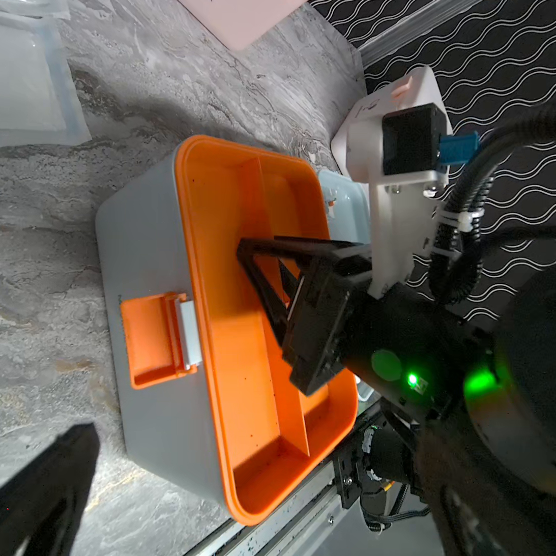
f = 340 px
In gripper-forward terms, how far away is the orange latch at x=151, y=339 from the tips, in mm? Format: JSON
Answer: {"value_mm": 81}
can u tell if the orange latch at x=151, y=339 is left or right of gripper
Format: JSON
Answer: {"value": "left"}
